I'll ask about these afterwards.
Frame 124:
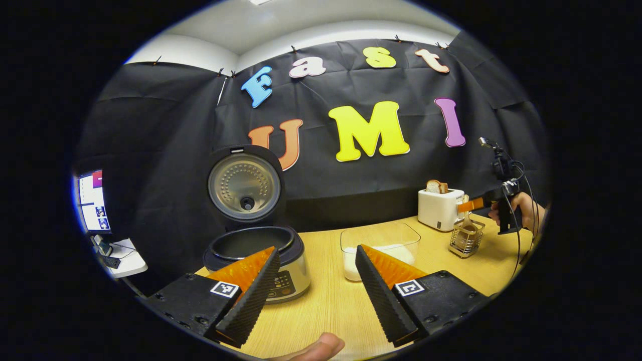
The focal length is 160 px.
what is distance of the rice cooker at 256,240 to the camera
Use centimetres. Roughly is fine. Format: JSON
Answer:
{"result_cm": 34}
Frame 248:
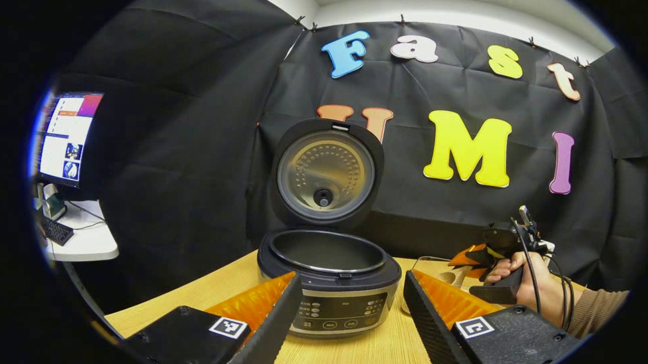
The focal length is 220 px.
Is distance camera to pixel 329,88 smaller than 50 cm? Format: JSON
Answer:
{"result": false}
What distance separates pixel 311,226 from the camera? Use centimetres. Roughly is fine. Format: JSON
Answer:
{"result_cm": 41}
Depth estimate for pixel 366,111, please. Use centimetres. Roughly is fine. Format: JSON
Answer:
{"result_cm": 79}
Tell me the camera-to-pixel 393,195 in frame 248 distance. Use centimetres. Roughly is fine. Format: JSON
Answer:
{"result_cm": 70}
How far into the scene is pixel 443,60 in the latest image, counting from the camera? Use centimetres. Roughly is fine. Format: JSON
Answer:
{"result_cm": 67}
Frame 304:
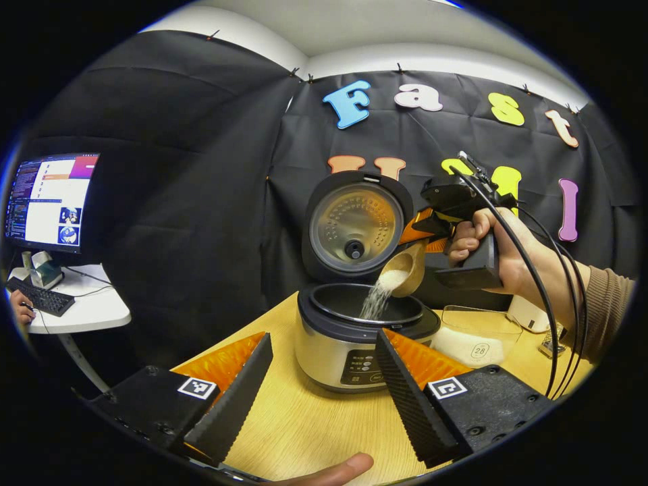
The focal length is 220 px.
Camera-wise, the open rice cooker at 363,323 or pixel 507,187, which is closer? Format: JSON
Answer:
{"result": "open rice cooker at 363,323"}
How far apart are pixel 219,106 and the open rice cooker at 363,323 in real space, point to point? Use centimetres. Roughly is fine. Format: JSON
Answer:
{"result_cm": 104}
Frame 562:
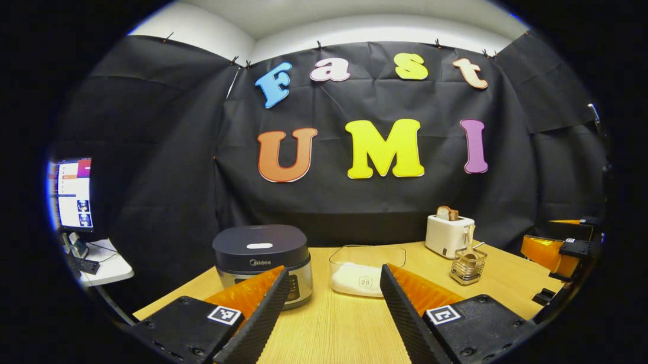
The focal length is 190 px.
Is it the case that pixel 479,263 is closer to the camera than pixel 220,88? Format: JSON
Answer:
{"result": true}
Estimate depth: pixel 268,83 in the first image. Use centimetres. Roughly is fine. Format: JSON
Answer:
{"result_cm": 78}
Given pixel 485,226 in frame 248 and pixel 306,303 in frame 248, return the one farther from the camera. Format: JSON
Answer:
{"result": "pixel 485,226 in frame 248"}
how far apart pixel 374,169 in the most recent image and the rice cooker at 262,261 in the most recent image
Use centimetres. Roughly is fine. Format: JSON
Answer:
{"result_cm": 63}
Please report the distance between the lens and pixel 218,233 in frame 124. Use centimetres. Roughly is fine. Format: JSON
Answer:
{"result_cm": 74}
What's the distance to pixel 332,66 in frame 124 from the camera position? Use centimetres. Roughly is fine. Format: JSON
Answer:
{"result_cm": 67}
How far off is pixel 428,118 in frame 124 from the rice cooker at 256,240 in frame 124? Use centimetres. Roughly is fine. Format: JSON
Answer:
{"result_cm": 86}
